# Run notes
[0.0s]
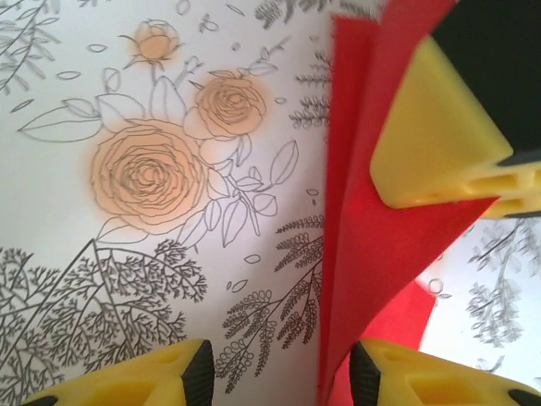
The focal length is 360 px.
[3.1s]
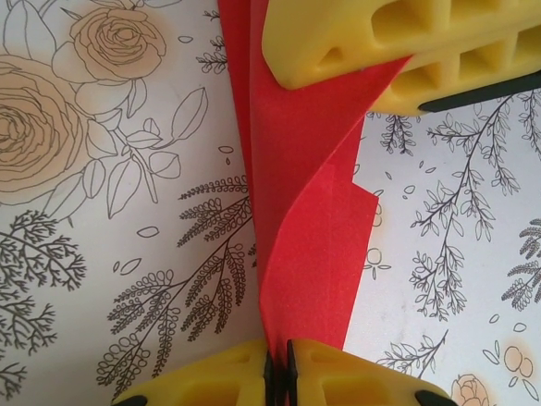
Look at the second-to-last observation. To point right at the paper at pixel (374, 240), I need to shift 0.03 meters right and 0.02 meters up.
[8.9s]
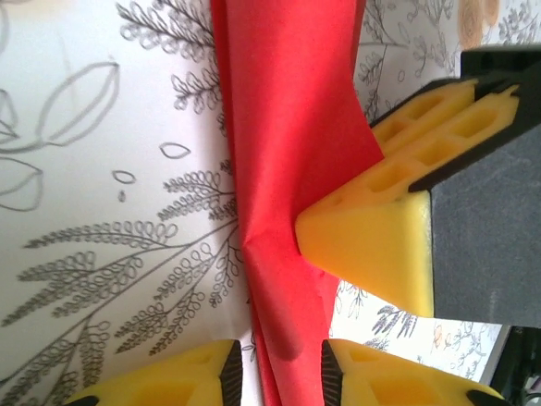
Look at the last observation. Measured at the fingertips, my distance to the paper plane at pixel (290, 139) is 0.06 meters.
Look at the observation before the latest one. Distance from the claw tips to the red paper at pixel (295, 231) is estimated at 0.03 meters.
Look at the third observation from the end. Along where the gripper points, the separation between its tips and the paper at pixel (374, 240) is 0.02 meters.
